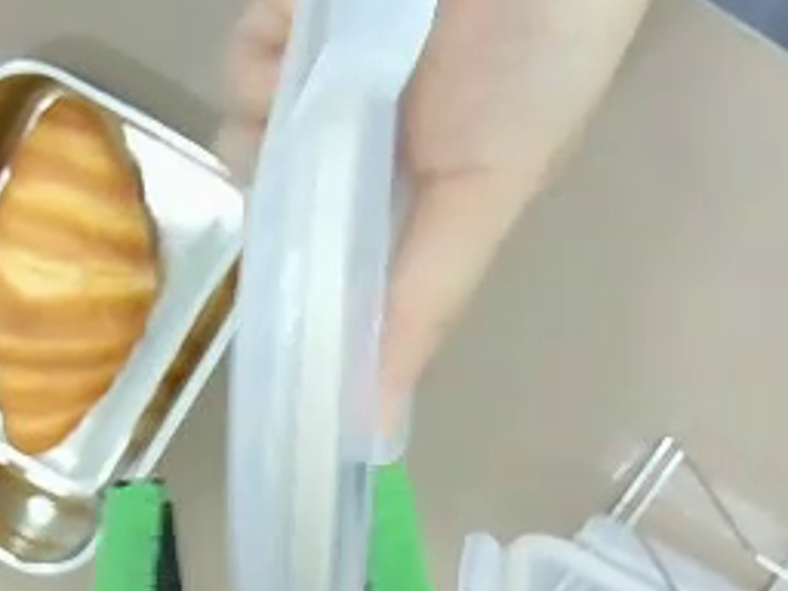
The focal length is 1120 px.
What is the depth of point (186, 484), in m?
0.484
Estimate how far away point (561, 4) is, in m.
0.205
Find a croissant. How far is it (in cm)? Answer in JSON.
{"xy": [69, 272], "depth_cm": 41.3}
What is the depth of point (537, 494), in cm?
47.1
